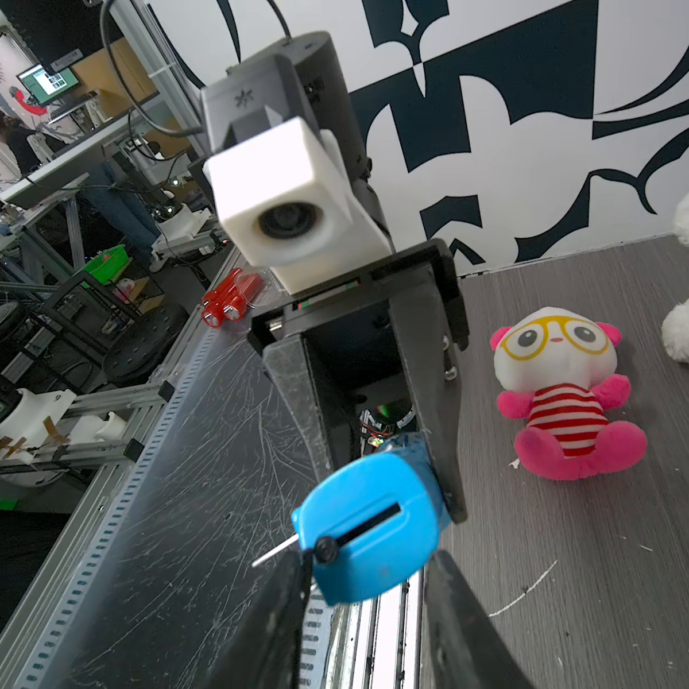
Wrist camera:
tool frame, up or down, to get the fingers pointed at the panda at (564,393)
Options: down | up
down
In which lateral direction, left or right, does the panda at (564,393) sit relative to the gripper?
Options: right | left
right
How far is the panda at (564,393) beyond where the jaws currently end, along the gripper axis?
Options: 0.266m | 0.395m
0.266m
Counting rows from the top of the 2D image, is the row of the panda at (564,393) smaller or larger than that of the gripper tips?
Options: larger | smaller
smaller
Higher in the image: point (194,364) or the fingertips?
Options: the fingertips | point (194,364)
point (194,364)
